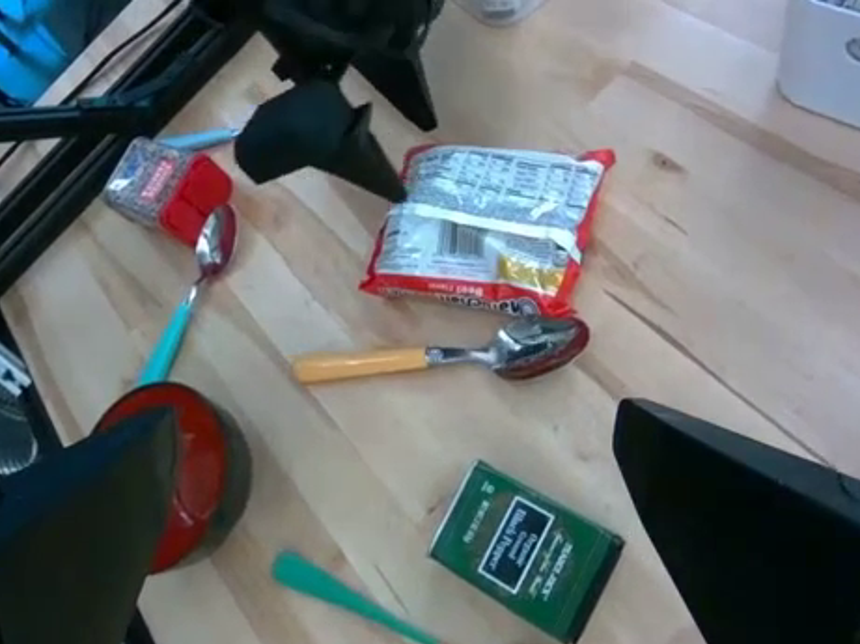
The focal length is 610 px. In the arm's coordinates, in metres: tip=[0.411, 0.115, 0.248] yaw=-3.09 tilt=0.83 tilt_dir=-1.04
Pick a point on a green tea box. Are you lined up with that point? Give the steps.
Green tea box: at (517, 544)
Going straight down, the gripper lands at: (583, 512)
Offset right in the picture ≈ -0.032 m
Offset up in the picture ≈ -0.014 m
Picture right, in the arm's axes = (cos(yaw), sin(yaw)) = (cos(-3.09), sin(-3.09)) = (-0.999, -0.052)
Picture up, in the arm's axes = (-sin(yaw), cos(yaw)) = (0.052, -0.999)
Move = offset right × picture right + offset up × picture up = -0.032 × (-0.999, -0.052) + (-0.014) × (0.052, -0.999) = (0.031, 0.016) m
Goal = tip + move = (0.411, 0.115) + (0.031, 0.016) = (0.442, 0.131) m
Distance to move = √(0.031² + 0.016²) = 0.035 m
Lined up (within 0.02 m)? 0.035 ≥ 0.02, so no
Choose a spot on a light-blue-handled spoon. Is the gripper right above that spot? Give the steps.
Light-blue-handled spoon: at (219, 232)
Going straight down, the gripper lands at: (583, 512)
Offset right in the picture ≈ -0.240 m
Offset up in the picture ≈ 0.215 m
Picture right, in the arm's axes = (cos(yaw), sin(yaw)) = (cos(-3.09), sin(-3.09)) = (-0.999, -0.052)
Picture up, in the arm's axes = (-sin(yaw), cos(yaw)) = (0.052, -0.999)
Move = offset right × picture right + offset up × picture up = -0.240 × (-0.999, -0.052) + 0.215 × (0.052, -0.999) = (0.251, -0.202) m
Goal = tip + move = (0.411, 0.115) + (0.251, -0.202) = (0.662, -0.087) m
Distance to move = √(0.251² + (-0.202)²) = 0.322 m
Lined up (within 0.02 m)? 0.322 ≥ 0.02, so no
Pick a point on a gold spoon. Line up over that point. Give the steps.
Gold spoon: at (297, 575)
Going straight down, the gripper lands at: (583, 512)
Offset right in the picture ≈ -0.171 m
Offset up in the picture ≈ -0.031 m
Picture right, in the arm's axes = (cos(yaw), sin(yaw)) = (cos(-3.09), sin(-3.09)) = (-0.999, -0.052)
Picture up, in the arm's axes = (-sin(yaw), cos(yaw)) = (0.052, -0.999)
Move = offset right × picture right + offset up × picture up = -0.171 × (-0.999, -0.052) + (-0.031) × (0.052, -0.999) = (0.169, 0.040) m
Goal = tip + move = (0.411, 0.115) + (0.169, 0.040) = (0.580, 0.155) m
Distance to move = √(0.169² + 0.040²) = 0.174 m
Lined up before the move (within 0.02 m)? 0.174 ≥ 0.02, so no
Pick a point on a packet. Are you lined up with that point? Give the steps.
Packet: at (484, 236)
Going straight down, the gripper lands at: (583, 512)
Offset right in the picture ≈ -0.034 m
Offset up in the picture ≈ 0.156 m
Picture right, in the arm's axes = (cos(yaw), sin(yaw)) = (cos(-3.09), sin(-3.09)) = (-0.999, -0.052)
Picture up, in the arm's axes = (-sin(yaw), cos(yaw)) = (0.052, -0.999)
Move = offset right × picture right + offset up × picture up = -0.034 × (-0.999, -0.052) + 0.156 × (0.052, -0.999) = (0.042, -0.154) m
Goal = tip + move = (0.411, 0.115) + (0.042, -0.154) = (0.453, -0.039) m
Distance to move = √(0.042² + (-0.154)²) = 0.160 m
Lined up (within 0.02 m)? 0.160 ≥ 0.02, so no
